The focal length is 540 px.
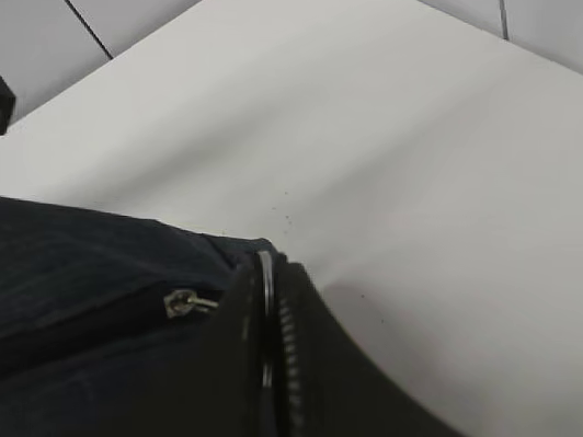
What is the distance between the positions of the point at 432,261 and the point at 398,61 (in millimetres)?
203

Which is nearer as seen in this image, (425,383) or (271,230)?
(425,383)

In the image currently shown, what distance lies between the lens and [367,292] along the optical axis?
331mm

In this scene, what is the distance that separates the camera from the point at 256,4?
62.6 centimetres

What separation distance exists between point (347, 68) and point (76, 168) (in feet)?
0.989

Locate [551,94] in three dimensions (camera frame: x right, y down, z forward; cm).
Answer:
(17.6, -8.4, 36.8)

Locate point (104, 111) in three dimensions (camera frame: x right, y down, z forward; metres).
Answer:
(-0.218, -0.125, 0.615)

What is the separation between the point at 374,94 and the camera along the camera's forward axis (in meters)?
0.441

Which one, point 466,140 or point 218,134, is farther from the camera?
point 218,134

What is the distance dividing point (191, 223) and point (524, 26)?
0.968 ft

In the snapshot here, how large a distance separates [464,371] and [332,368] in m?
0.226

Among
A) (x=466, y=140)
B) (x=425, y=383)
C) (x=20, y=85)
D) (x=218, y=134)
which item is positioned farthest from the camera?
(x=20, y=85)

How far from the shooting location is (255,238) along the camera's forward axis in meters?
0.396

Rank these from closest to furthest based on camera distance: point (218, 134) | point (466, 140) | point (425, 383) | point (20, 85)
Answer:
point (425, 383) → point (466, 140) → point (218, 134) → point (20, 85)

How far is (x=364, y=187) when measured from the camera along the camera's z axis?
0.384 meters

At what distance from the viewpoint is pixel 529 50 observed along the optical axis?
410 mm

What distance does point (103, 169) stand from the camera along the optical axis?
0.539 metres

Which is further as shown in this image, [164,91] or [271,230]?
[164,91]

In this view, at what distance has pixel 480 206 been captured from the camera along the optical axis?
0.337 meters

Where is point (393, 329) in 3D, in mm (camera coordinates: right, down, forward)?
(58, 62, 311)

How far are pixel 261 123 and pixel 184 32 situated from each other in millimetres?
257

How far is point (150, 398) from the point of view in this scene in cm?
7.1

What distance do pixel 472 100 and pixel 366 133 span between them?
8.0 centimetres
